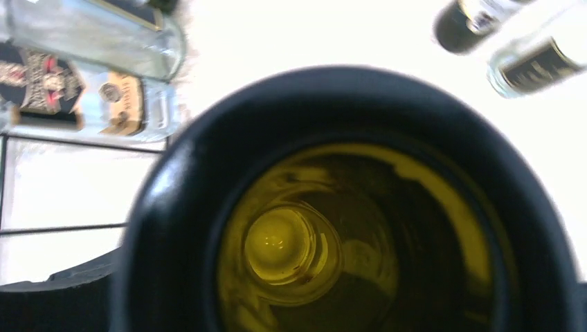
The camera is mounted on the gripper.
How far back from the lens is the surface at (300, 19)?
432 millimetres
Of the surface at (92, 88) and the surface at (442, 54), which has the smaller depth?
The surface at (92, 88)
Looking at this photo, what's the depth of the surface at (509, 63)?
400 millimetres
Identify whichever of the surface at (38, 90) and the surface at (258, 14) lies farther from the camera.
The surface at (258, 14)
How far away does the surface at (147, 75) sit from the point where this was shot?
349 millimetres
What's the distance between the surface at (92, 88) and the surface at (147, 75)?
76 millimetres
